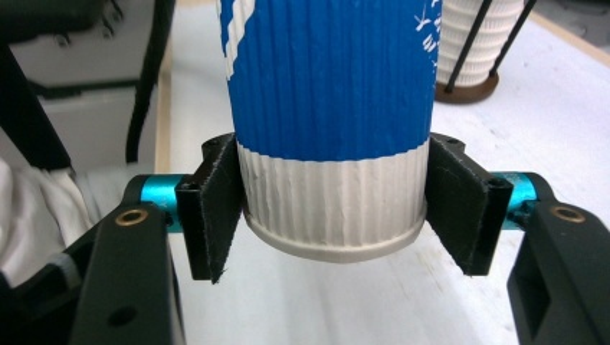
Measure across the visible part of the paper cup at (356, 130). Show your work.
Real size ~ 5.4 cm
Endpoints: (235, 130), (429, 130)
Size in the image = 429 - 235 = 194 px
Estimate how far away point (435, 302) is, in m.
0.192
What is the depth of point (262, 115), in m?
0.078
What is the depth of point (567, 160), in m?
0.272
